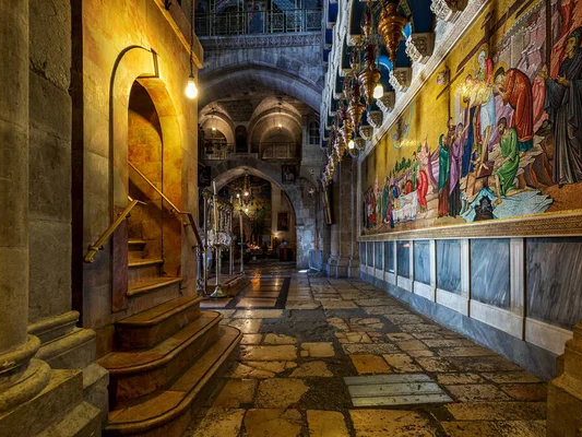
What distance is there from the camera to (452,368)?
339 centimetres

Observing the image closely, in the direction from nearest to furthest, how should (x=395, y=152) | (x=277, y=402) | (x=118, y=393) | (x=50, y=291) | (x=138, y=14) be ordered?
(x=50, y=291)
(x=118, y=393)
(x=277, y=402)
(x=138, y=14)
(x=395, y=152)

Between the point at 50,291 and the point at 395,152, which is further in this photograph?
the point at 395,152

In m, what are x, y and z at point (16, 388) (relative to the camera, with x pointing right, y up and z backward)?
(-1.07, -0.66, -1.26)

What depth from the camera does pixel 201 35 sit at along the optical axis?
13.8 meters

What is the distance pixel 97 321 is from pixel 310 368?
205cm

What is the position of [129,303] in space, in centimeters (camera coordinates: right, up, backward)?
(-143, -75, -288)

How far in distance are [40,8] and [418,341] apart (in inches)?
191

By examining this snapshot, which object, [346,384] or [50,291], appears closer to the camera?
[50,291]

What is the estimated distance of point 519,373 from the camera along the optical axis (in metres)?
3.26

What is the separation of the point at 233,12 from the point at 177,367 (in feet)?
49.9

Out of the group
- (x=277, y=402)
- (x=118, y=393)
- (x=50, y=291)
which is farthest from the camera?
(x=277, y=402)

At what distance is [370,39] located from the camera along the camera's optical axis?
614 centimetres

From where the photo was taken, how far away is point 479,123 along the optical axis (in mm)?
4226

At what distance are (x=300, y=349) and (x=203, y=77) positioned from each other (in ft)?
41.4

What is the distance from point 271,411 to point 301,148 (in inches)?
670

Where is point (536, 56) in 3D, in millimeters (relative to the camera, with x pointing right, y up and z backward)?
(2386, 1577, -3255)

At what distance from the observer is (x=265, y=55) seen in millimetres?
13535

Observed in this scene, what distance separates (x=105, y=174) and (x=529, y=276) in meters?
4.08

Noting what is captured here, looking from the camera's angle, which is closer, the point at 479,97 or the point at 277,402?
the point at 277,402

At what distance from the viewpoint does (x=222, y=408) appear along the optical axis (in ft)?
8.50

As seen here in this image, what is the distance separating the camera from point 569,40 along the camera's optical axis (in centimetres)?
285

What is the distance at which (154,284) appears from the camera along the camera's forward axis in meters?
3.41
